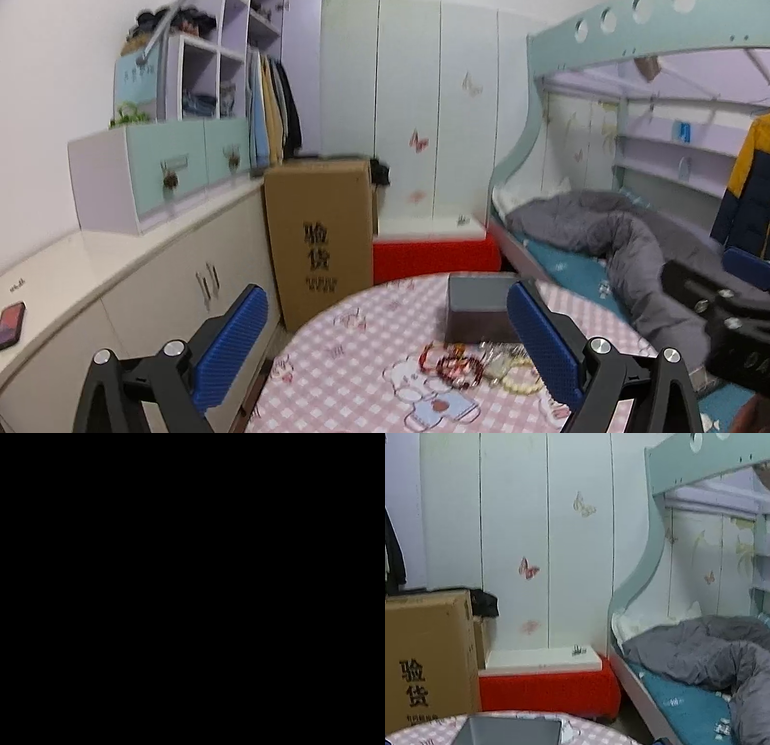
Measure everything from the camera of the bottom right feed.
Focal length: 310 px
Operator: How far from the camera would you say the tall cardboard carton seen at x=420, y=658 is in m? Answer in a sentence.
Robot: From where the picture was taken, the tall cardboard carton seen at x=420, y=658 is about 1.1 m away.
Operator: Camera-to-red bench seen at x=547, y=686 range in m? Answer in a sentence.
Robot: By my estimate, the red bench seen at x=547, y=686 is 1.6 m from the camera.
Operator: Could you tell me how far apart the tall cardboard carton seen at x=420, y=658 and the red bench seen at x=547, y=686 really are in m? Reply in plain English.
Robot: Straight-line distance, the tall cardboard carton seen at x=420, y=658 to the red bench seen at x=547, y=686: 0.7 m.
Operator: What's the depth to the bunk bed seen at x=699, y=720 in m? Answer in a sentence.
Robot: The scene depth at the bunk bed seen at x=699, y=720 is 1.0 m.
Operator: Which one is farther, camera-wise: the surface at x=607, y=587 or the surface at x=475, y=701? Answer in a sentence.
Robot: Checking the surface at x=607, y=587 against the surface at x=475, y=701, the farther from the camera turns out to be the surface at x=607, y=587.
